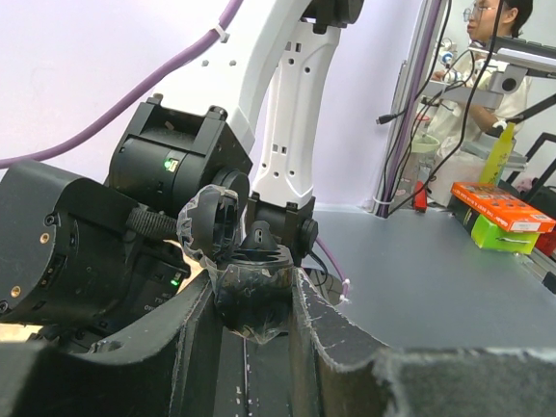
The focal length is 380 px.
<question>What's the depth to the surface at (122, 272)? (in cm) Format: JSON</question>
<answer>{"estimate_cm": 18.7}</answer>
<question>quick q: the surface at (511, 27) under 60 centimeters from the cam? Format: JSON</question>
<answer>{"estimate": false}</answer>
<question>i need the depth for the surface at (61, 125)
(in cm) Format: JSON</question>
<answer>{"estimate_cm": 69.0}</answer>
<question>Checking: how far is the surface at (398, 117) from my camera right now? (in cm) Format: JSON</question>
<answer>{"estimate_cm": 71.9}</answer>
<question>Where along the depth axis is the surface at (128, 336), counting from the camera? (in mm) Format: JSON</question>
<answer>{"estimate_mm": 80}</answer>
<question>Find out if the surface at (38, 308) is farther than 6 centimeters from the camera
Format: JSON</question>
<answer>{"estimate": true}</answer>
